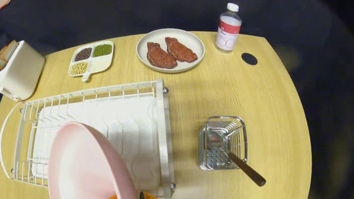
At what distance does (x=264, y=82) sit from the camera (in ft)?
1.44

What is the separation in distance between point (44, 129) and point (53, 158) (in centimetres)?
25.0

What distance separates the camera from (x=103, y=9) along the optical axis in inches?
18.71

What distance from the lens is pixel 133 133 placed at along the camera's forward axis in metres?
0.34

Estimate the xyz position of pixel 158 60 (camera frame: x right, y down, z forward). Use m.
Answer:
(-0.047, -0.127, 0.453)

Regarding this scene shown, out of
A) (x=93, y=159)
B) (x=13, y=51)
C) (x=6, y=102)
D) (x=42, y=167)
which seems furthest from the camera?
(x=6, y=102)

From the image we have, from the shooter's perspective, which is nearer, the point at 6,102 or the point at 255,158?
the point at 255,158

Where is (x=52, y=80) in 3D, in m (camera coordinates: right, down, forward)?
(-0.404, -0.093, 0.448)

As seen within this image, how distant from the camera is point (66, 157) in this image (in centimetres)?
17.8

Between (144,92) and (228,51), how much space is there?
298 millimetres

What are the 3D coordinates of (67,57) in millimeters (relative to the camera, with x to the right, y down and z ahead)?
(-385, -199, 506)

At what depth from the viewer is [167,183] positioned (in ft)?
0.70

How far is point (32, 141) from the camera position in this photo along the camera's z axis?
32.1 cm

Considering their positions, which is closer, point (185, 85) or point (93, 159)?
point (93, 159)

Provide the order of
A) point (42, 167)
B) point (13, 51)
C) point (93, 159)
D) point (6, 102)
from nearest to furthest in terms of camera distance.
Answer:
point (93, 159), point (42, 167), point (13, 51), point (6, 102)

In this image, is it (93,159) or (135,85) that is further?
(135,85)

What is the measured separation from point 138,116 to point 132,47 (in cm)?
28.8

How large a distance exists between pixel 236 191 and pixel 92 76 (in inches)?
20.12

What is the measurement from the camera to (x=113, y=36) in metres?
0.61

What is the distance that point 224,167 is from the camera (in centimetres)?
27.6

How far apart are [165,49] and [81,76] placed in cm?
27.2

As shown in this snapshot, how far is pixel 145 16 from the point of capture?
53.4 centimetres

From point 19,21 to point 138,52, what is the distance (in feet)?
1.90
